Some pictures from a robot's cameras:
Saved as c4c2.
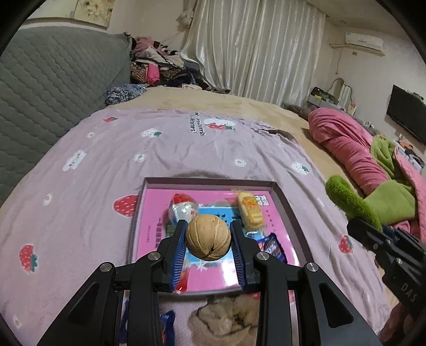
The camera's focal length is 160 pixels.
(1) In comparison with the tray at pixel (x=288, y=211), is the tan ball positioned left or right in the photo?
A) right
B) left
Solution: B
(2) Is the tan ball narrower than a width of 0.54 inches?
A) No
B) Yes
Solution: A
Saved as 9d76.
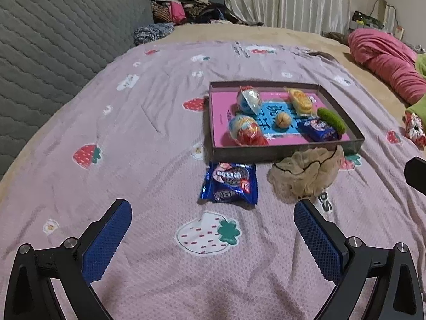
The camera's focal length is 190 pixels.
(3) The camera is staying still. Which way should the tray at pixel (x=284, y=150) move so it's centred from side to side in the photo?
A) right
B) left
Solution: B
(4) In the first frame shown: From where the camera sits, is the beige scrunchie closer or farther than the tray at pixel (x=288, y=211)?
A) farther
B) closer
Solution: B
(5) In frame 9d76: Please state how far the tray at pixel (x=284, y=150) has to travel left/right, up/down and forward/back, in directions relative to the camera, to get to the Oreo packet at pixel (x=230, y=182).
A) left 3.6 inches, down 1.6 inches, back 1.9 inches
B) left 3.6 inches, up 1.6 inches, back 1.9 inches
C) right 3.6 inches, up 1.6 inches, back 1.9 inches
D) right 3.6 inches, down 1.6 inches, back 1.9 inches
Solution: A
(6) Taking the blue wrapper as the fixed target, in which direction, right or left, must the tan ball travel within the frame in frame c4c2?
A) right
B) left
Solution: A
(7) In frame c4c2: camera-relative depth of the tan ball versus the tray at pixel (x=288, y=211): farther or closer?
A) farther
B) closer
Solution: B
